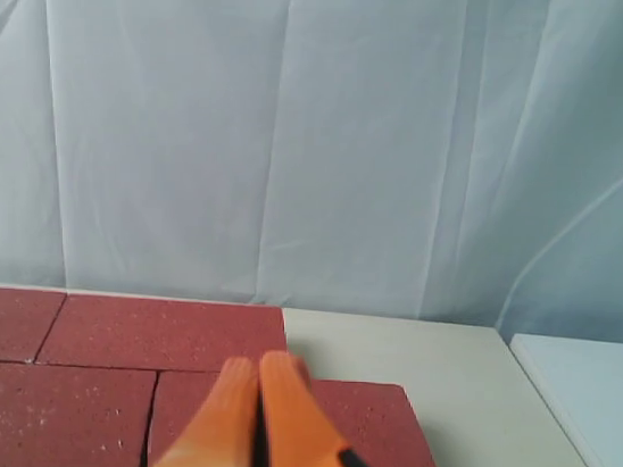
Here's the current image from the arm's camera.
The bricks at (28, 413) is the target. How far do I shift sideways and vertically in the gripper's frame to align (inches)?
7.4 in left and 8.5 in down
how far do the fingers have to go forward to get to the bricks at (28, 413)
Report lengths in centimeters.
about 28.7 cm
